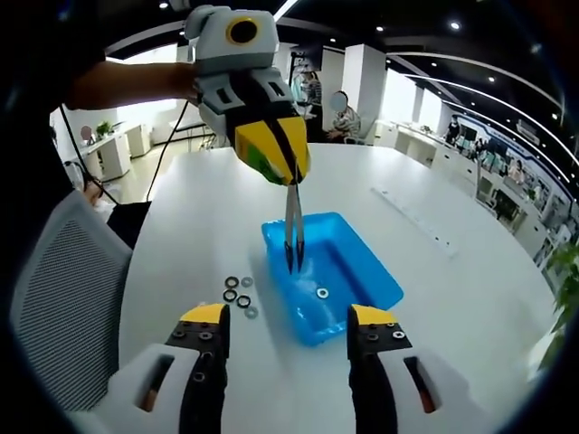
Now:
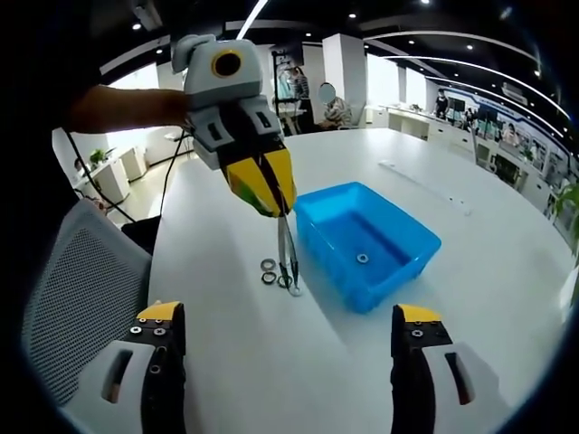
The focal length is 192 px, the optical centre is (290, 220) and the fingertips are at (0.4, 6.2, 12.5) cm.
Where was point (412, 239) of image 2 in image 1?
[376, 283]
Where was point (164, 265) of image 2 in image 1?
[142, 265]
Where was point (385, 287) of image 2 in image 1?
[338, 329]
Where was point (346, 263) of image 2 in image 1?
[304, 296]
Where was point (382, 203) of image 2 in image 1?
[354, 240]
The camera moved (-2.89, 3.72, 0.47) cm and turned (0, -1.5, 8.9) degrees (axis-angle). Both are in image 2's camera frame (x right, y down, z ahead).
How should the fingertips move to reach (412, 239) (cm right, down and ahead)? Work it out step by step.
Match in image 1: (376, 283)
Lens distortion: too large to triangulate
Depth ~ 20.4 cm
Right of the camera ~ 15.3 cm
Down from the camera ~ 2.3 cm
Offset = (right, down, depth) - fingertips = (15.3, 2.3, 20.4) - (0.4, 6.2, 12.5) = (14.9, -3.9, 7.9) cm
Between the fingers? no
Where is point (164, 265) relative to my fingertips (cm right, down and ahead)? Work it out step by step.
Match in image 1: (142, 265)
Lens distortion: too large to triangulate
Depth ~ 23.8 cm
Right of the camera ~ -19.1 cm
Down from the camera ~ 6.7 cm
Offset = (right, down, depth) - fingertips = (-19.1, 6.7, 23.8) - (0.4, 6.2, 12.5) = (-19.5, 0.5, 11.3) cm
Between the fingers? no
